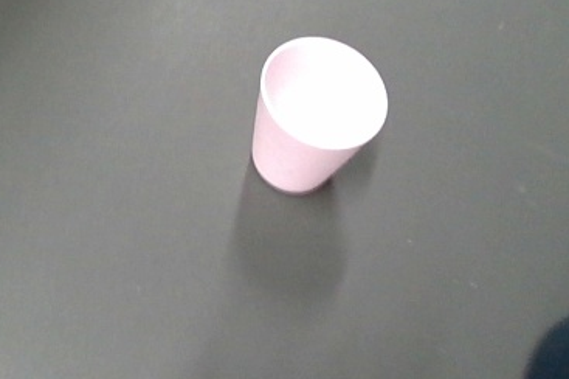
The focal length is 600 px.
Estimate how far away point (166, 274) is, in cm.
36.7
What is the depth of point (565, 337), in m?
0.379
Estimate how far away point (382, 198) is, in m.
0.419
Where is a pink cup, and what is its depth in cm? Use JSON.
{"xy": [321, 97], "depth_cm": 38.0}
